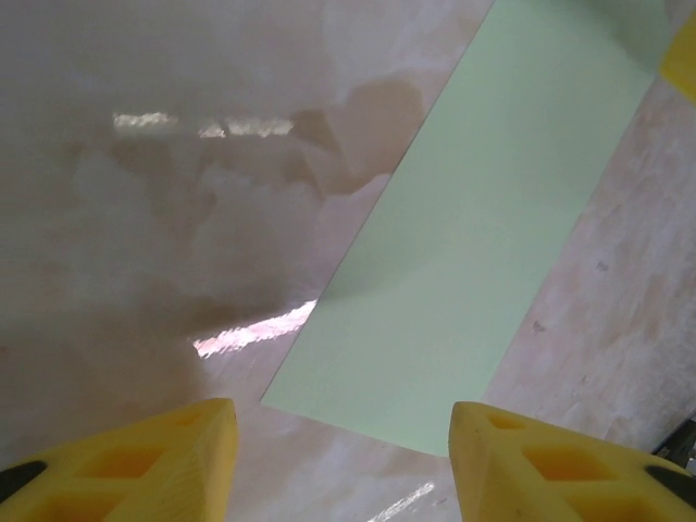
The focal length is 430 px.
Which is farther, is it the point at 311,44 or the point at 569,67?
the point at 569,67

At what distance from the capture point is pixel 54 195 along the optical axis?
0.239 ft

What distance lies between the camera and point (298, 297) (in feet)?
0.357

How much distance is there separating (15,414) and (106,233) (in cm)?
3.8

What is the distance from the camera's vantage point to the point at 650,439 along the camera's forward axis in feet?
1.232

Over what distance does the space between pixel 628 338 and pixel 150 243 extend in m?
0.283

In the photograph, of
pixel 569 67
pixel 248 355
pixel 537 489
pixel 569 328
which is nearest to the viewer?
pixel 537 489

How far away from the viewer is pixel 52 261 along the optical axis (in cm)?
7.5

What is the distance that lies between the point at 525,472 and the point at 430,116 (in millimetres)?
89

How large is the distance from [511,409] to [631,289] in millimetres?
109

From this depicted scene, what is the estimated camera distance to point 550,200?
164mm

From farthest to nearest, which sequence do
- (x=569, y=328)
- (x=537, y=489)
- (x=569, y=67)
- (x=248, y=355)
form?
(x=569, y=328)
(x=569, y=67)
(x=248, y=355)
(x=537, y=489)

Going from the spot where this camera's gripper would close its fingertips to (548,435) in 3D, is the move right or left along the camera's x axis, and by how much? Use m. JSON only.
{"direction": "right", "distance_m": 0.035}

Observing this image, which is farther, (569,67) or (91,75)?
(569,67)

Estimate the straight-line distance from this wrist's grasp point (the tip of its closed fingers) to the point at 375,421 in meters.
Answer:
0.052

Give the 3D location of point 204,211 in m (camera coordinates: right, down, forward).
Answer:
(-0.028, -0.011, 0.088)

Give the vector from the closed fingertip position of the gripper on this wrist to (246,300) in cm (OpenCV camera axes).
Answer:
(-2.3, -2.6, 0.7)

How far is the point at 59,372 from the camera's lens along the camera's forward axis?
8.2cm

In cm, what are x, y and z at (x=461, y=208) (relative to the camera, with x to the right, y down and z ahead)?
(3.8, -1.8, 13.5)

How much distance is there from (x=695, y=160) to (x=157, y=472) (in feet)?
0.990

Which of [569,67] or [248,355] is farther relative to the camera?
[569,67]

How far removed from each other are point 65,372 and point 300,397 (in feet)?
0.192

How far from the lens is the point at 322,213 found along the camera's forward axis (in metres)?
0.105

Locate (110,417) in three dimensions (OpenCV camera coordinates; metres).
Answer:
(-0.049, 0.032, 0.090)

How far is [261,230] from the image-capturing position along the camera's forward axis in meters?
0.097

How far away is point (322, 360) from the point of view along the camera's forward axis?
12.0 centimetres

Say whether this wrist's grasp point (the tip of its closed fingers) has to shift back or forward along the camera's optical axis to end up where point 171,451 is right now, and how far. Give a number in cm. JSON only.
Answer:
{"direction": "back", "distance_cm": 2.6}
